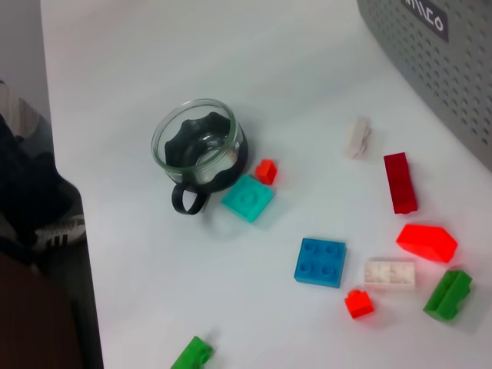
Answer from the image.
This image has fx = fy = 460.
Need the green block at (447, 299)'s length.
=> Best guess, 0.033 metres.
i need the depth for the green block at (447, 299)
=> I'd say 0.283 metres.
